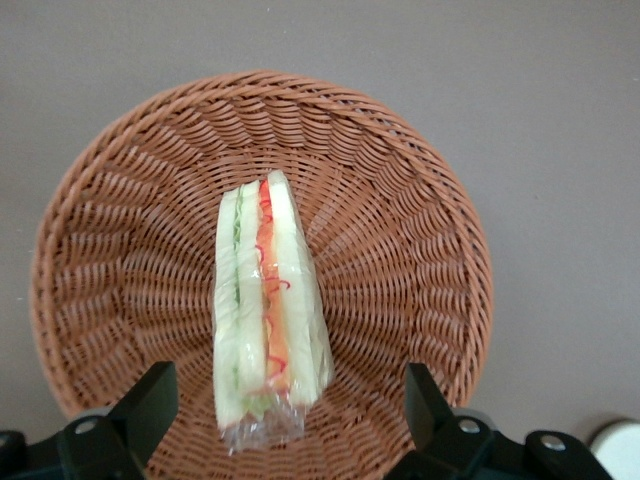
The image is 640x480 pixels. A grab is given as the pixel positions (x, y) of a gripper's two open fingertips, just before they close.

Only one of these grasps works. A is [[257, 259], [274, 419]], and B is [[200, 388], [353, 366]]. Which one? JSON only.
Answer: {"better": "B", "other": "slips"}

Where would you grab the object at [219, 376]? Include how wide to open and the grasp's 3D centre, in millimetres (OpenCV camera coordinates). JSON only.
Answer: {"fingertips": [[198, 327], [336, 318]], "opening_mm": 72, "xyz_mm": [-29, 41, 202]}

